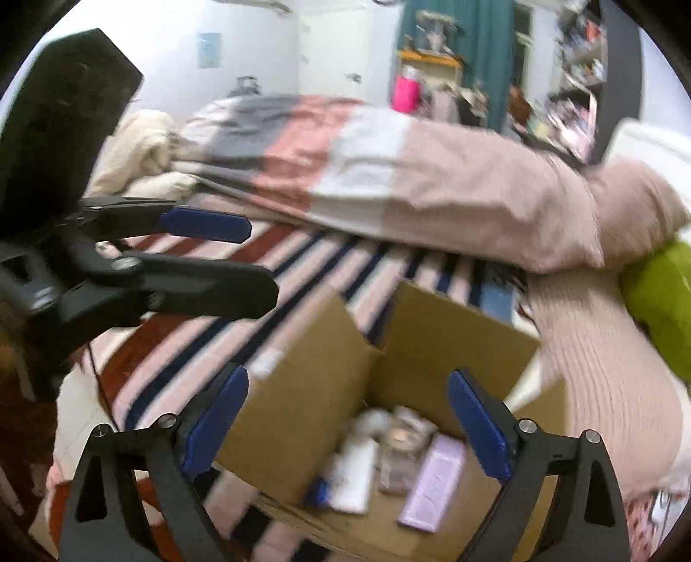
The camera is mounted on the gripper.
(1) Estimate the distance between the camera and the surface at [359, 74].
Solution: roughly 222.6 centimetres
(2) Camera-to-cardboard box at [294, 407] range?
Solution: roughly 16.3 centimetres
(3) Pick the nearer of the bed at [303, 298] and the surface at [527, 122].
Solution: the bed at [303, 298]
